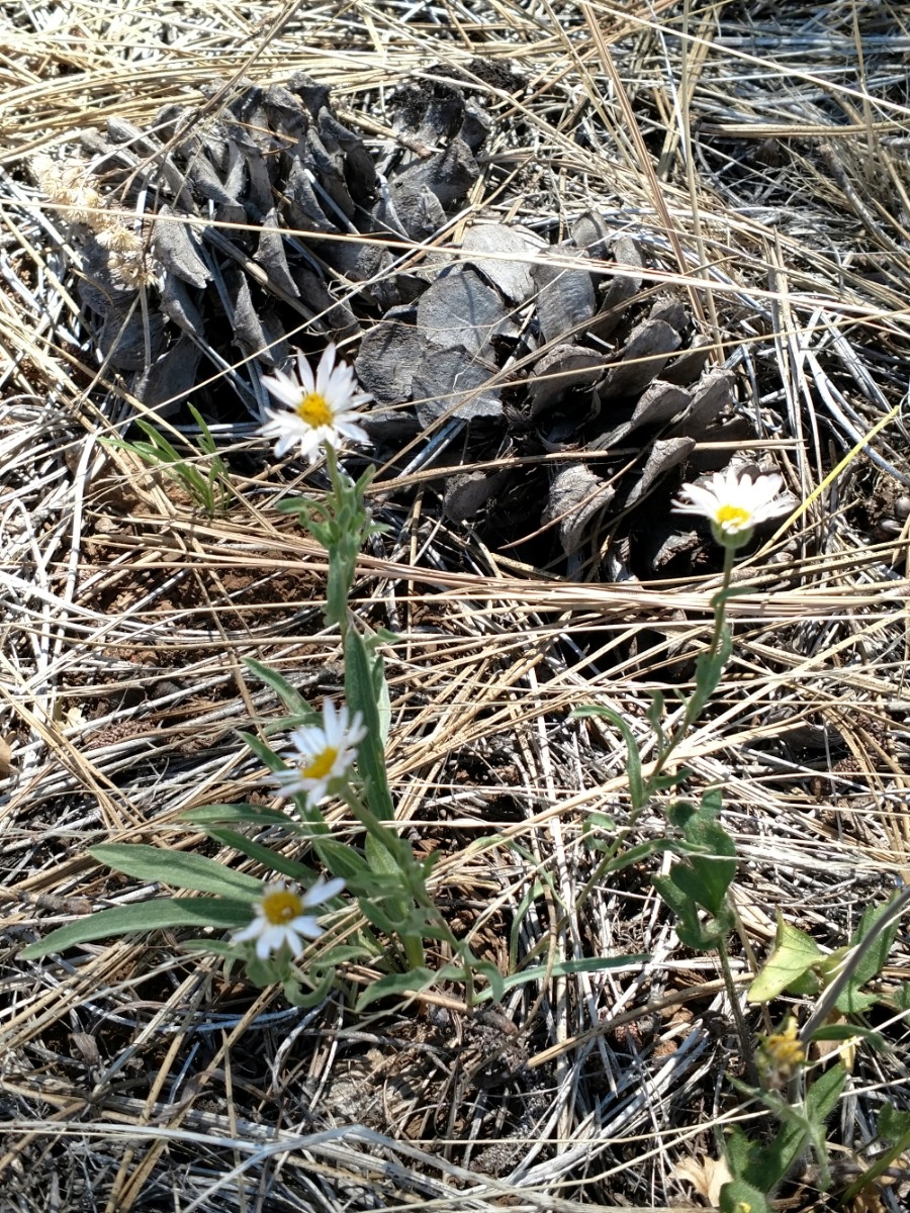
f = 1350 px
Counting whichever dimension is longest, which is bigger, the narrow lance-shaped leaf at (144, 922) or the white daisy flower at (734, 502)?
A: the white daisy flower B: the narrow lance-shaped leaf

B

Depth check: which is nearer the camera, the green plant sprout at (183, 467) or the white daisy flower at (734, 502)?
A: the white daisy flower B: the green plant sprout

A

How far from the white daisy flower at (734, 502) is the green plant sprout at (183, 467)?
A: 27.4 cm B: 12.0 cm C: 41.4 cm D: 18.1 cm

D

